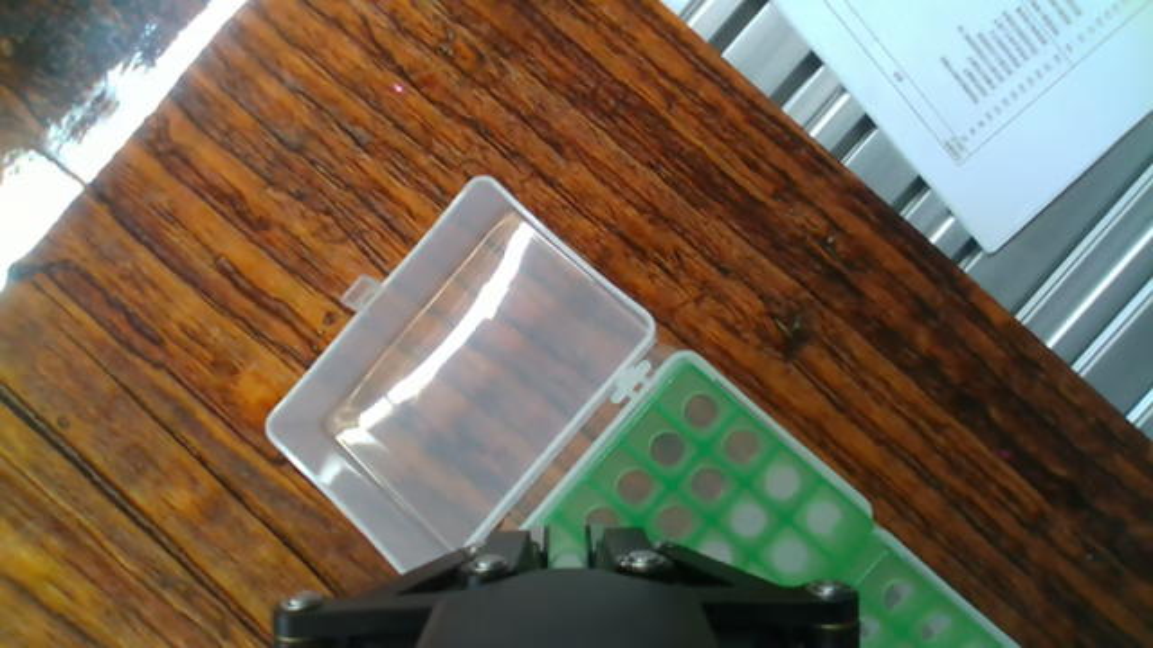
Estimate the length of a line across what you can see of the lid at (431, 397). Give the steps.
True size ≈ 17.0 cm
Opposite edges: (338, 504), (564, 245)
Apparent size = √((564 - 338)² + (504 - 245)²) = 344 px
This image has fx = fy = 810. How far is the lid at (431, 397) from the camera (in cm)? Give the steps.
Distance = focal length × true size / apparent size = 810 × 17.0 / 344 = 40.0 cm
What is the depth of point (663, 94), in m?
0.39
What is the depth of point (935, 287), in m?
0.40
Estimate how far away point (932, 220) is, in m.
0.40
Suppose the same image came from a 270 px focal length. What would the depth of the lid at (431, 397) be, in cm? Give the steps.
Distance = focal length × true size / apparent size = 270 × 17.0 / 344 = 13.3 cm
